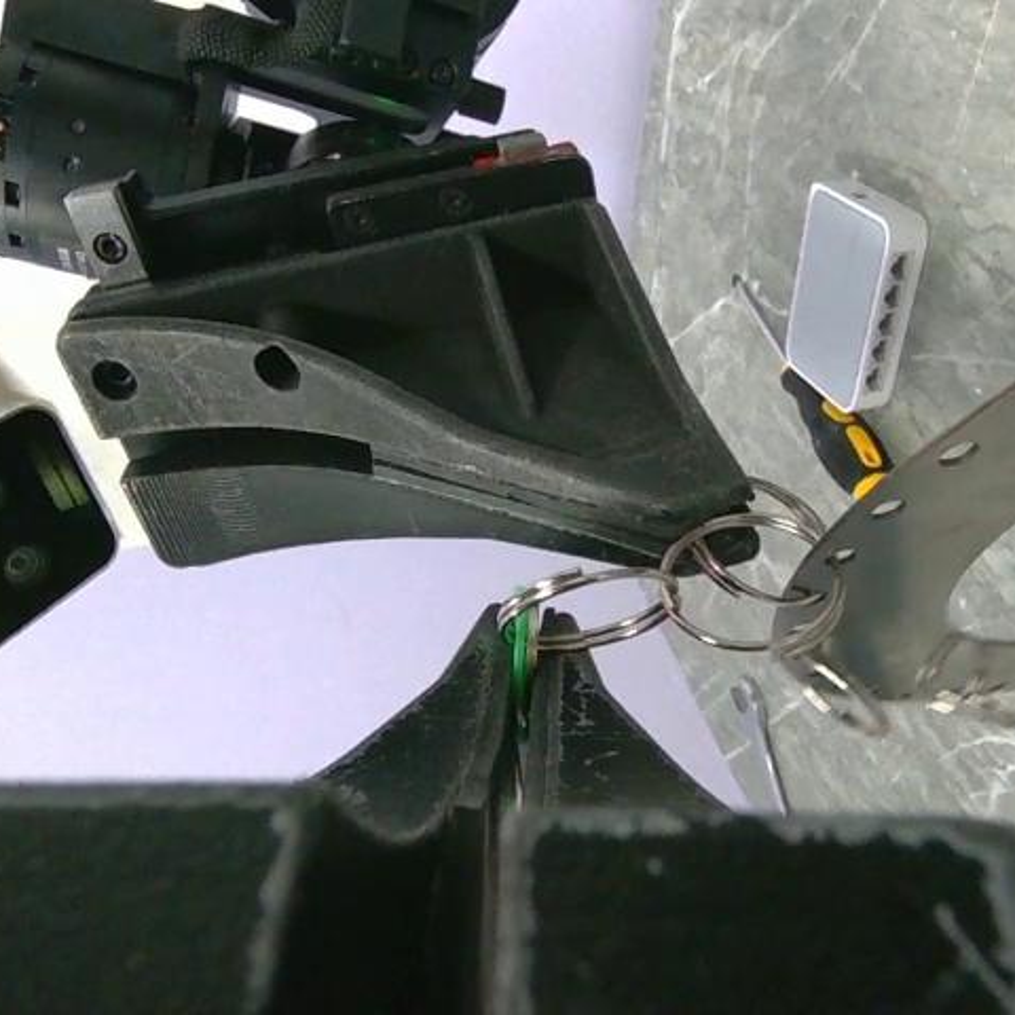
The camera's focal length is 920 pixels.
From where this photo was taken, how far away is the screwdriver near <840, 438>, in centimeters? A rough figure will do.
about 49 centimeters
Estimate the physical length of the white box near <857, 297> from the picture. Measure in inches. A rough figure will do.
about 4 inches
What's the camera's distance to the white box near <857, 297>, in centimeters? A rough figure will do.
about 45 centimeters
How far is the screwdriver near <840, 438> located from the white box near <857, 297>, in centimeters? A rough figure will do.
about 8 centimeters
